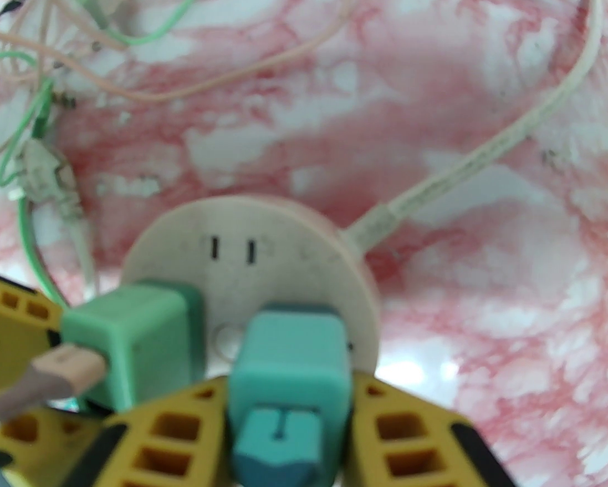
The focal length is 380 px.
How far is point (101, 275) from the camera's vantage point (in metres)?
0.17

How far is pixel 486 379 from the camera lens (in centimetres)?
14.9

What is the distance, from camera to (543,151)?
131 millimetres

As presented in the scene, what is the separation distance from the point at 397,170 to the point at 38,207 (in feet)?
0.62

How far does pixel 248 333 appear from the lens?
0.289 ft

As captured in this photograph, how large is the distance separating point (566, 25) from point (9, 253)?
345mm

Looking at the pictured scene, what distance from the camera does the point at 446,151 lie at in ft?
0.45

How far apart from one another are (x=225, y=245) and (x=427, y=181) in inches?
3.16

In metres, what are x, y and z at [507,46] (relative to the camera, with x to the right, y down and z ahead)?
(0.092, -0.084, 0.126)

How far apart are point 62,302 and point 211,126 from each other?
0.426 ft

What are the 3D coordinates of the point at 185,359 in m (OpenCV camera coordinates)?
(-0.036, 0.037, 0.108)

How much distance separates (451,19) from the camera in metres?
0.13

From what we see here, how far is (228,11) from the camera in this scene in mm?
141

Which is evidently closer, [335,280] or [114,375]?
[114,375]

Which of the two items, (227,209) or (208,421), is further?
(227,209)

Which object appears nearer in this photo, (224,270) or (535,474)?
(224,270)

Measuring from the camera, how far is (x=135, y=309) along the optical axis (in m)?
0.09

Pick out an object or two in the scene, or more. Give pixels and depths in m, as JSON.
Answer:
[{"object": "teal plug", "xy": [291, 366], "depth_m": 0.072}]
